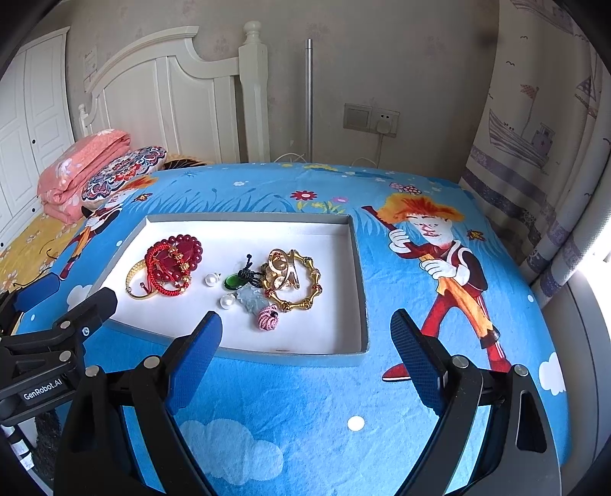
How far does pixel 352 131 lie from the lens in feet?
2.287

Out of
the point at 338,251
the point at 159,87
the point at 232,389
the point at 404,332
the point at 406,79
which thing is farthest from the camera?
the point at 159,87

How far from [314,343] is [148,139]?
4.012 feet

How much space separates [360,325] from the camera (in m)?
0.187

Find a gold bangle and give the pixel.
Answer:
(138, 282)

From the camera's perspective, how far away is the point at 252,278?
0.758 ft

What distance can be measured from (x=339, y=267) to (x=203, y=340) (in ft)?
0.607

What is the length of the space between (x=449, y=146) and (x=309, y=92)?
18.86 inches

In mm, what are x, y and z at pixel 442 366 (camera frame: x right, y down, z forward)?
(47, 40, 65)

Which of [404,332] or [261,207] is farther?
[261,207]

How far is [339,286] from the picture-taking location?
23.7 cm

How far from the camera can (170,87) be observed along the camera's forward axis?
2.215 feet

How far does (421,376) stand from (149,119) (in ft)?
4.163

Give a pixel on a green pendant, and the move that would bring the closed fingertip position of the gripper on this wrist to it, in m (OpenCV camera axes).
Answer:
[232,282], offset (-0.078, -0.005, 0.104)

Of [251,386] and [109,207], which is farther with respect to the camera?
[109,207]

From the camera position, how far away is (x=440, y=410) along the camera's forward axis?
0.055 metres

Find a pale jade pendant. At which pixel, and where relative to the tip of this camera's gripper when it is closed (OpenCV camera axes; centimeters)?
(250, 300), offset (-5.3, 0.8, 8.2)

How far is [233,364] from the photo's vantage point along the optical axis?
0.177 meters

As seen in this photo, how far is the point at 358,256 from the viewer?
228 millimetres

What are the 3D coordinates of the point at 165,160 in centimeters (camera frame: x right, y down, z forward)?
(-53.6, -34.7, 72.3)

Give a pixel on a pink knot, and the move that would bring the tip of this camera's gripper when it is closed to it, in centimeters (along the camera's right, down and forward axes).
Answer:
[267, 319], offset (-3.4, 2.0, 6.1)

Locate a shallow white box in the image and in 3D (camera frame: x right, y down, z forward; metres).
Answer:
[344,237], at (0.045, -0.019, 0.285)
